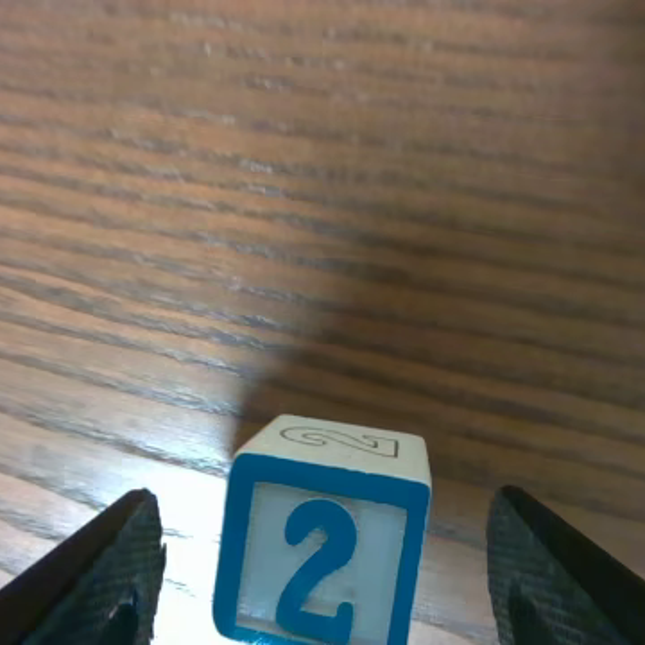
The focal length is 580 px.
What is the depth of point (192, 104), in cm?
11.7
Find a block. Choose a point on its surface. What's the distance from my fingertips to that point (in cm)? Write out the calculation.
Where the fingertips would meet: pixel (316, 533), depth ≈ 9.5 cm
Block: pixel (328, 482), depth ≈ 8.2 cm
Ahead = object depth - fingertip depth = 8.2 - 9.5 = -1.3 cm
Right of the fingertips ≈ 0.2 cm
Down from the fingertips ≈ -1.2 cm
Straight-line distance = √(ahead² + right² + down²) = √((-1.3)² + 0.2² + (-1.2)²) = 1.8 cm
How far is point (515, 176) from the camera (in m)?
0.108
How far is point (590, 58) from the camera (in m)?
0.106
